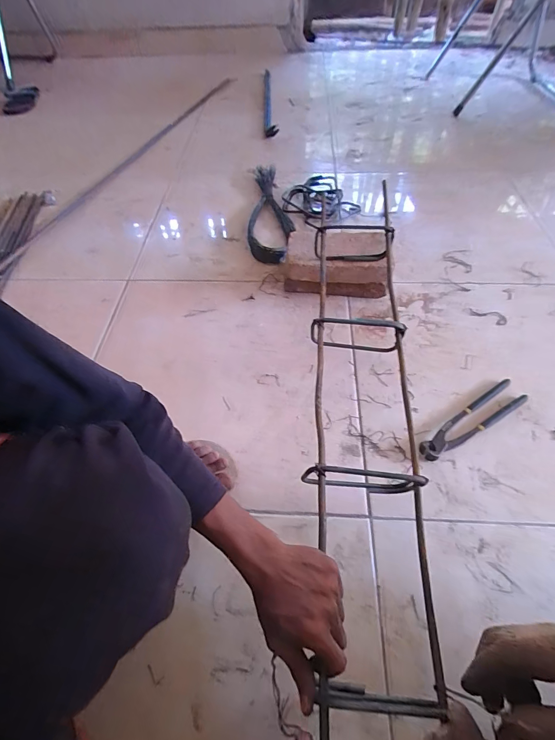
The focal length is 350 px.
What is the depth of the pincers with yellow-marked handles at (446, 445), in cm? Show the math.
Opposite edges: (427, 461), (523, 394)
Real size ~ 19.2 cm
Apparent size = sqrt((523 - 427)**2 + (461 - 394)**2) = 117 px
Depth = focal length * real size / apparent size = 350 * 19.2 / 117 = 57.4 cm
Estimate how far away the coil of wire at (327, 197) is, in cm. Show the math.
Opposite edges: (282, 207), (360, 207)
Real size ~ 21.5 cm
Apparent size = 360 - 282 = 78 px
Depth = focal length * real size / apparent size = 350 * 21.5 / 78 = 96.5 cm
